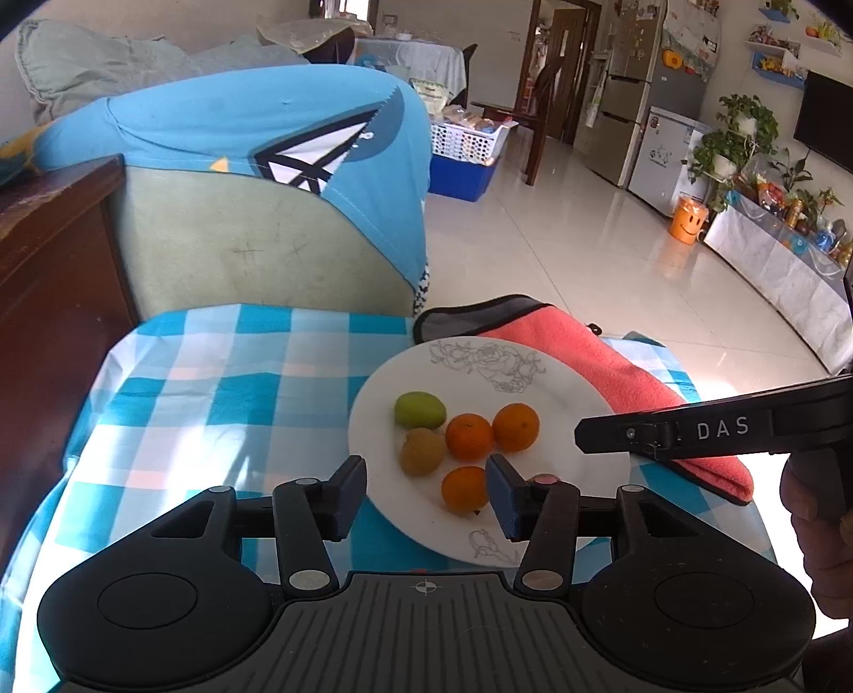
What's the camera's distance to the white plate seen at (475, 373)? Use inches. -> approx. 13.0 in
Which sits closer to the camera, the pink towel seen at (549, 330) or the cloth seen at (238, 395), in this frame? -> the cloth
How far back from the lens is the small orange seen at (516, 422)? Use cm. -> approx. 25.9 cm
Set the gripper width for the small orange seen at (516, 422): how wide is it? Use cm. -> approx. 3.2 cm
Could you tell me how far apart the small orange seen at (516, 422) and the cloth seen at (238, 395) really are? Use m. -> approx. 0.214 m
